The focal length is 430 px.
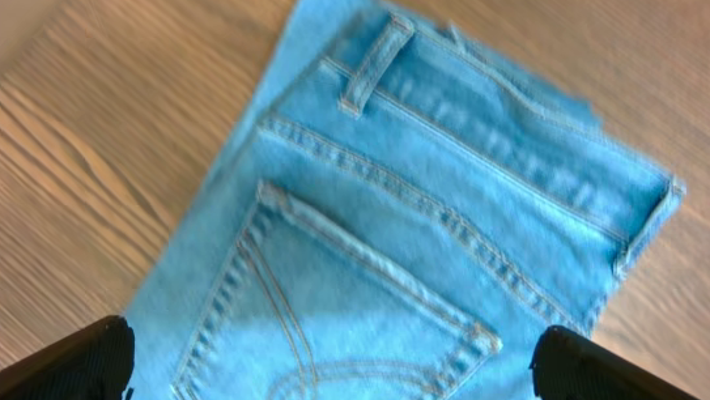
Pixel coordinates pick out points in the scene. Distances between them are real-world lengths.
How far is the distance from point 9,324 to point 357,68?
0.259 meters

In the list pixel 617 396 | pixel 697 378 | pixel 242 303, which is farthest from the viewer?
pixel 697 378

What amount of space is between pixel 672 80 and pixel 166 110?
309 millimetres

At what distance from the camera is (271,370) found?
0.236 metres

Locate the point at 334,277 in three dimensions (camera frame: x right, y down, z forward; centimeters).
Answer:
(-1.2, 4.3, 23.5)

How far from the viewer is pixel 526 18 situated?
0.260 meters

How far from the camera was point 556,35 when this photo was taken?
0.260 m

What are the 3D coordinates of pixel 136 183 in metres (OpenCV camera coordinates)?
(-0.132, -0.010, 0.251)

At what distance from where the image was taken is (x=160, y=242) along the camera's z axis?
0.252 metres

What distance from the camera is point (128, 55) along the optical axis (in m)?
0.251

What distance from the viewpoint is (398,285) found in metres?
0.235

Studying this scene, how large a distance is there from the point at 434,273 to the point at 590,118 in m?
0.135

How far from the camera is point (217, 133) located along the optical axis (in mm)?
252

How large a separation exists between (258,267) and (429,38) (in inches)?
6.31

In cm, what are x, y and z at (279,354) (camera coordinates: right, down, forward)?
(-4.2, 8.6, 23.6)

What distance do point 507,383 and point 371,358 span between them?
77mm

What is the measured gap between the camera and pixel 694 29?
26.4cm

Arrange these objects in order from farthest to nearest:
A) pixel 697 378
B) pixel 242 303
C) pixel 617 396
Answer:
1. pixel 697 378
2. pixel 242 303
3. pixel 617 396

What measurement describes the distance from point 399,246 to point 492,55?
12.9cm

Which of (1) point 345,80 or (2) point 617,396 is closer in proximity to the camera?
(2) point 617,396

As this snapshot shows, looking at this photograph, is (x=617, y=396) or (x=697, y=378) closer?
(x=617, y=396)

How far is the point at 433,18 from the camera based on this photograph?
25.7 cm

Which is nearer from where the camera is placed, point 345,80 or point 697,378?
point 345,80
